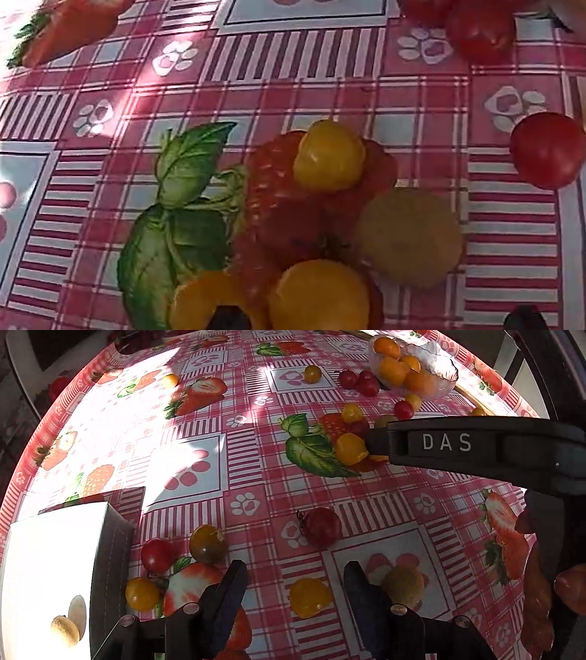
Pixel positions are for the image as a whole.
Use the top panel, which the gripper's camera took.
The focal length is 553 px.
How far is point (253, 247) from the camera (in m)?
0.15
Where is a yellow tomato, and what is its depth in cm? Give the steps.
Position in the image: (320, 309)
Edge pixels: (269, 309), (369, 309)
Size in pixels = 369 - 269 = 100 px
True size ≈ 2.3 cm
Depth = focal length · true size / size in pixels = 553 · 2.3 / 100 = 12.7 cm
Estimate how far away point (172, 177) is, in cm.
17.4
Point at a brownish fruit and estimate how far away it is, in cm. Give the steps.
Position in the image: (412, 238)
Edge pixels: (361, 212), (459, 261)
Size in pixels = √((459 - 361)² + (261 - 212)²) = 110 px
True size ≈ 2.7 cm
Depth = focal length · true size / size in pixels = 553 · 2.7 / 110 = 13.6 cm
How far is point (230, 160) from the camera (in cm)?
17.3
